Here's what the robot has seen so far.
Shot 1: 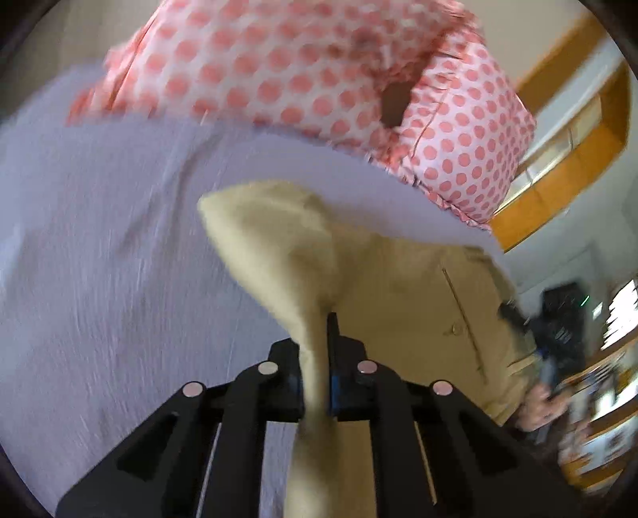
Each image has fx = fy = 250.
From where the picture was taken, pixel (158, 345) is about 11.3 centimeters away.
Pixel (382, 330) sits 18.0 centimeters from the camera.
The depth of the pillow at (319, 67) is 24.3 centimeters.
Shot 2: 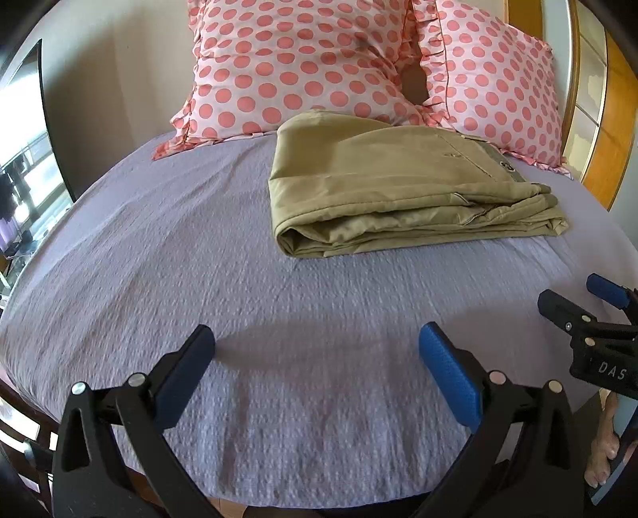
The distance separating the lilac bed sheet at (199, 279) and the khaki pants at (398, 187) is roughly 14.5 centimeters.
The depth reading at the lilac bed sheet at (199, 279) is 14.3 centimeters.
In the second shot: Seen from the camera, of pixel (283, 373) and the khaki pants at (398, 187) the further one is the khaki pants at (398, 187).
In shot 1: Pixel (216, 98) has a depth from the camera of 21.4 centimeters.
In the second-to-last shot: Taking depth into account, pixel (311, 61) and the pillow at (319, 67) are 1.4 centimeters apart.
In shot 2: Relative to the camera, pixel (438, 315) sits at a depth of 12.5 centimeters.
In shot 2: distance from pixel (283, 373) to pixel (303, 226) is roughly 8.2 centimeters
